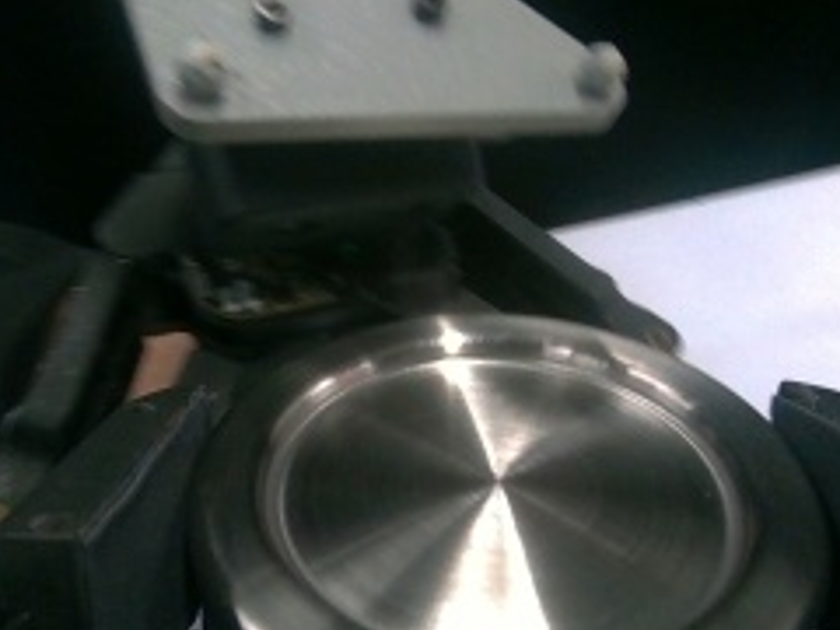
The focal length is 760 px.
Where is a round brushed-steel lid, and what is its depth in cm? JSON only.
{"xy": [512, 537], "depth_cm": 7.7}
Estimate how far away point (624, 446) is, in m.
0.086
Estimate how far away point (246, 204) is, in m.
0.105
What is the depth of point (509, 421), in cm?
8.9
